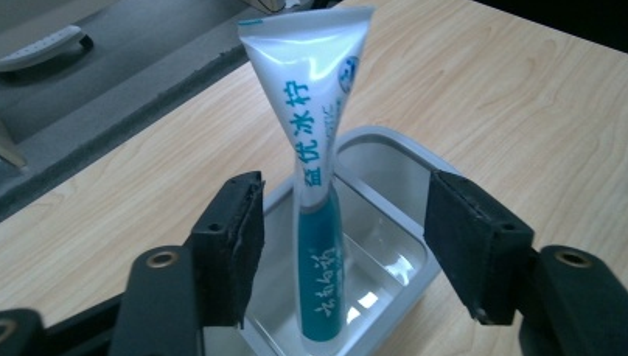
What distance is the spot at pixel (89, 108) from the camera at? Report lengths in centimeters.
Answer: 126.4 cm
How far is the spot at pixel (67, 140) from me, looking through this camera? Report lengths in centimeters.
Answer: 117.8 cm
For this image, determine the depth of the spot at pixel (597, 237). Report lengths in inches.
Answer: 9.7 in
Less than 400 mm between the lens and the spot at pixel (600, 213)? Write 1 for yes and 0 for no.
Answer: 1
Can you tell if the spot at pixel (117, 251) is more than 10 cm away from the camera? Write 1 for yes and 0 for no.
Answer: 1
